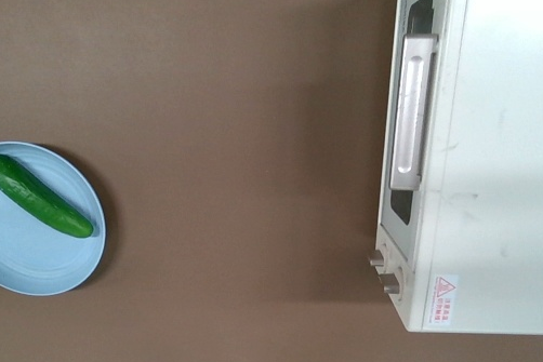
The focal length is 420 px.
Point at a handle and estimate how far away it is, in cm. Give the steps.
Pixel: (411, 111)
Edge pixels: (402, 190), (420, 33)
Apparent size = √((420 − 402)² + (190 − 33)²) = 158 px
True size ≈ 13.4 cm
Distance = focal length × true size / apparent size = 420 × 13.4 / 158 = 35.6 cm
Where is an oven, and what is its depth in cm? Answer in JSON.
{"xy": [519, 153], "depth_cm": 35.4}
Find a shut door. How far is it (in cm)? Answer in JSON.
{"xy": [402, 206], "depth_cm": 44.7}
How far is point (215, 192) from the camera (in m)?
0.586
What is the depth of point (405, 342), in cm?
65.3
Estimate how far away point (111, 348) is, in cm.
67.2
